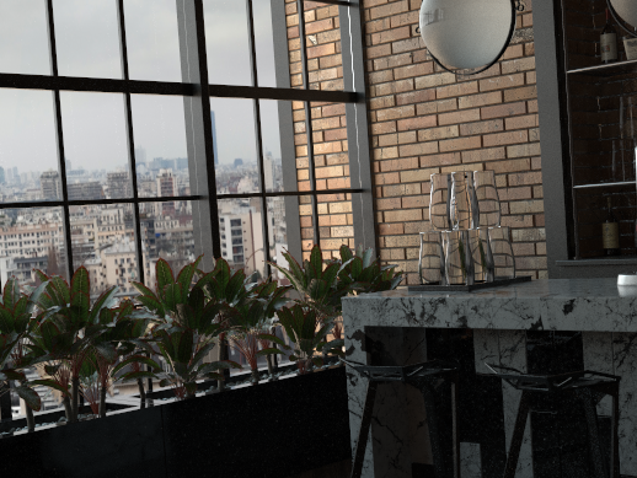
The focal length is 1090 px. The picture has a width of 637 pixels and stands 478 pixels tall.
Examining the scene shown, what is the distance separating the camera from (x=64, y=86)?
4.90 metres

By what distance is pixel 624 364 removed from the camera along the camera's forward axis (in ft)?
11.0

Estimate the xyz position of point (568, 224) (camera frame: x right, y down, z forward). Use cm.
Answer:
(125, -7, 546)

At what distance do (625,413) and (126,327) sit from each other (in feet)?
6.69

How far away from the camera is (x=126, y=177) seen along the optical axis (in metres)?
5.15

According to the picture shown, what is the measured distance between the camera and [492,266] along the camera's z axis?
12.9 ft

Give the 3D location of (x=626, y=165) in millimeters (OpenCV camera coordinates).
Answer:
(1516, -362, 5400)

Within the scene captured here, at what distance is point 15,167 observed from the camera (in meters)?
4.72

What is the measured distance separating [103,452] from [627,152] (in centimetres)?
297

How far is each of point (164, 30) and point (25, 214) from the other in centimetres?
121

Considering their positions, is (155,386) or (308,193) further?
(308,193)

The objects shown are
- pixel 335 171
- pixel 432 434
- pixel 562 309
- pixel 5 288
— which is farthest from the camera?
pixel 335 171

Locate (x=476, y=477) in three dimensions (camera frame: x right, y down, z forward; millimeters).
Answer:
(549, 829, 3771)

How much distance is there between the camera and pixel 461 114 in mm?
5854

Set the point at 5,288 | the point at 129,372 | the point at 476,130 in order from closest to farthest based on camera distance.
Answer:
1. the point at 5,288
2. the point at 129,372
3. the point at 476,130

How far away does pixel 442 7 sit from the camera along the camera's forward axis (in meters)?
3.73

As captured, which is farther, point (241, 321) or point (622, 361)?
point (241, 321)

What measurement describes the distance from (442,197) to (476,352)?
0.59 m

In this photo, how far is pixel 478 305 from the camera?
3472 mm

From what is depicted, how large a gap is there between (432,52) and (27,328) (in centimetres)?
180

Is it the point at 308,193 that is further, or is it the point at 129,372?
the point at 308,193

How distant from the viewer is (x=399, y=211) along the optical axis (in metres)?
6.19

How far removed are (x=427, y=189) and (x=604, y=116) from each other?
39.9 inches
